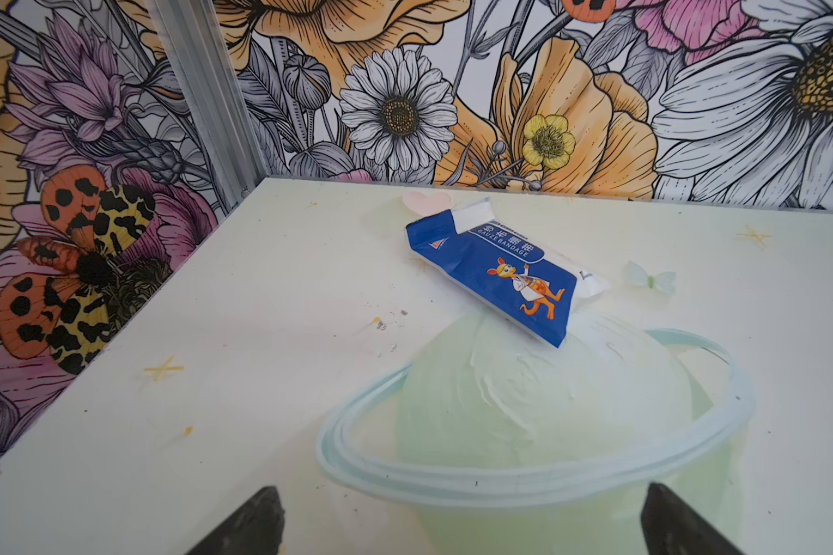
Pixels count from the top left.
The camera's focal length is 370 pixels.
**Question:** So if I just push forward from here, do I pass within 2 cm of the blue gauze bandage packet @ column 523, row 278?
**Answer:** No

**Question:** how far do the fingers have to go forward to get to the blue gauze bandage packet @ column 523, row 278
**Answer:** I'd say 0.178 m.

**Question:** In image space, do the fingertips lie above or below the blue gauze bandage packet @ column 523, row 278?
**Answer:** The fingertips appear below the blue gauze bandage packet @ column 523, row 278 in the photo.

